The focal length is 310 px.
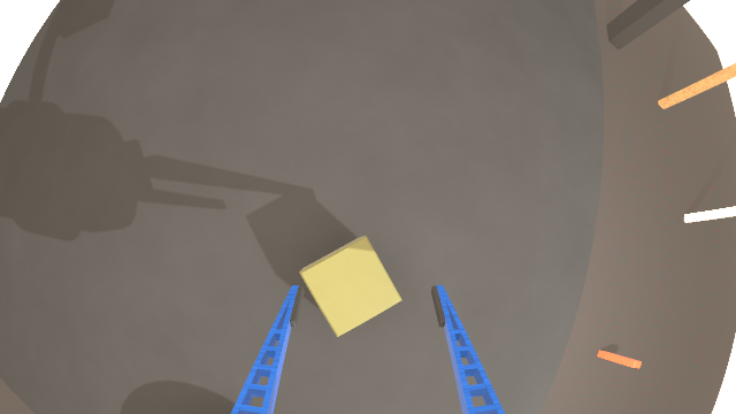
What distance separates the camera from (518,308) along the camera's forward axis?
0.215 metres

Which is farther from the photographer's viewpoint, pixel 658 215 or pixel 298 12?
pixel 658 215

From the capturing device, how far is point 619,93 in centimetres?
141.4

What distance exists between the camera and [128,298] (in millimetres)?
175

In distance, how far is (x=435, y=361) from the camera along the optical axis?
201mm

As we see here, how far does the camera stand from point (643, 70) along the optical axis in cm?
152.2

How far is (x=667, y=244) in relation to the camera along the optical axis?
52.85 inches

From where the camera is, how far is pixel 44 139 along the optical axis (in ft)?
0.571

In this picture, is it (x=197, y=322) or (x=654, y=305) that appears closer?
(x=197, y=322)

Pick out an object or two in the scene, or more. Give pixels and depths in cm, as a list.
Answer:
- cube (350,285): 16.1 cm

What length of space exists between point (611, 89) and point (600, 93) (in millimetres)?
1773

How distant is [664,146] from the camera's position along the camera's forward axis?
1.446 meters

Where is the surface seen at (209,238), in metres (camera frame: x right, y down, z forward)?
(-0.106, 0.021, 0.191)

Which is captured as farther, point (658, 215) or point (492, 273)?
point (658, 215)

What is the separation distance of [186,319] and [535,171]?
0.943ft

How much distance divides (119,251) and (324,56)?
214mm

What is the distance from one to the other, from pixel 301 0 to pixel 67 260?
29.4 cm

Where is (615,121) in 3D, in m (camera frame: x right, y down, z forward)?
(1.435, -0.496, 1.369)
